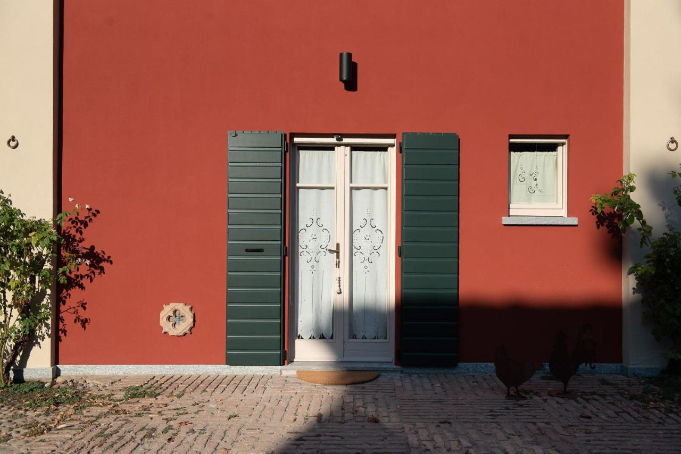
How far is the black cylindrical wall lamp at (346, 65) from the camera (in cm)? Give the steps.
Endpoints: (345, 52), (345, 83)
Physical size ≈ 31.8 cm
Size in the image = 83 - 52 = 31 px
Focal length ≈ 550 px
Distance from the camera = focal length · physical size / size in the image = 550 · 31.8 / 31 = 564.2 cm
